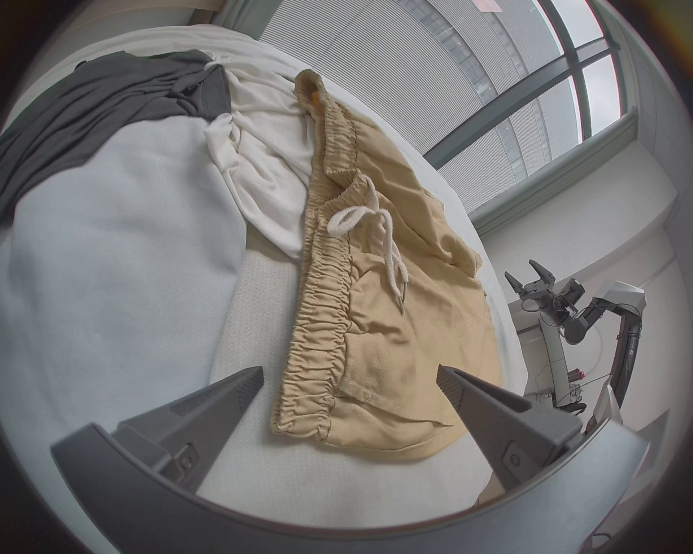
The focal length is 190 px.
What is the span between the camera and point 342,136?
13.3 centimetres

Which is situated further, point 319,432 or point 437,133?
point 437,133

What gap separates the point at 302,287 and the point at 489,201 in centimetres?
201.3

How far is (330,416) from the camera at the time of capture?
8.5 centimetres

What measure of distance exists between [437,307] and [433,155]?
144.2 cm

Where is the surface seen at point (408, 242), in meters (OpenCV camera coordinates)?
(0.070, -0.039, 0.202)

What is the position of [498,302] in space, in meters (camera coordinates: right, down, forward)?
(0.567, 0.094, 0.576)

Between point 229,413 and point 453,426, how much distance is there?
0.21 metres

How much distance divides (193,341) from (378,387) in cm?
10.5

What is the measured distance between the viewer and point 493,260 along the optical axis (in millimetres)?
1628

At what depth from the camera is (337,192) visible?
5.75 inches

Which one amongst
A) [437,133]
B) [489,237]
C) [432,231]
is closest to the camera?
[432,231]

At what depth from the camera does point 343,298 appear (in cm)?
11.4

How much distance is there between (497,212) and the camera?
1416mm

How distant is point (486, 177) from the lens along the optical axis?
1234 millimetres

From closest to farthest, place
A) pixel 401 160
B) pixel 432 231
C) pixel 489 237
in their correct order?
pixel 401 160 → pixel 432 231 → pixel 489 237

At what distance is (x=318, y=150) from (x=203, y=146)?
0.09m

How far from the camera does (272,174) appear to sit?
0.11 m

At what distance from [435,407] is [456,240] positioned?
0.21 m

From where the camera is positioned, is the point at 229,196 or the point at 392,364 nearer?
the point at 229,196

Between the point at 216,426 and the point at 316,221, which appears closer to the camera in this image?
the point at 216,426

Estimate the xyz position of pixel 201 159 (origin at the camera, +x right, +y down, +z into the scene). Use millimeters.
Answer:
(-84, -68, 80)

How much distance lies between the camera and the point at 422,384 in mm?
148
